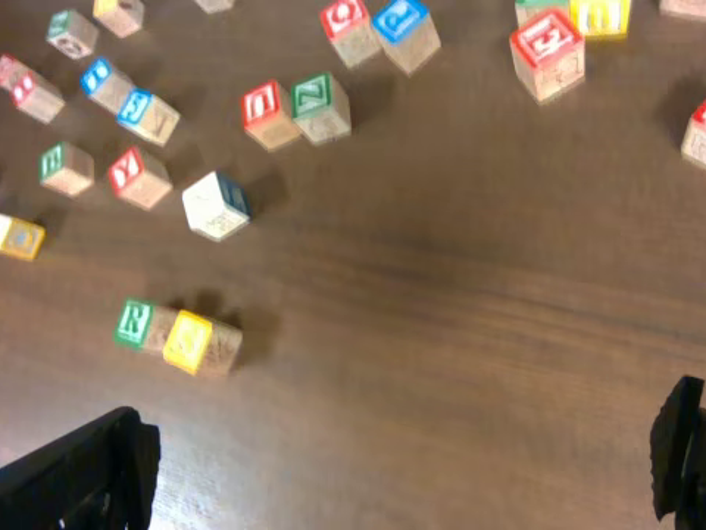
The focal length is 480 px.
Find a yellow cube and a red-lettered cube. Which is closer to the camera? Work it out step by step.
Yellow cube: at (187, 343), depth ≈ 29.6 cm
Red-lettered cube: at (547, 43), depth ≈ 26.0 cm
Comparison: 26.0 < 29.6
Closer: red-lettered cube
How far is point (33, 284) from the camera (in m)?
0.42
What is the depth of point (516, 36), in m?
0.27
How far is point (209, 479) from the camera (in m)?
0.30
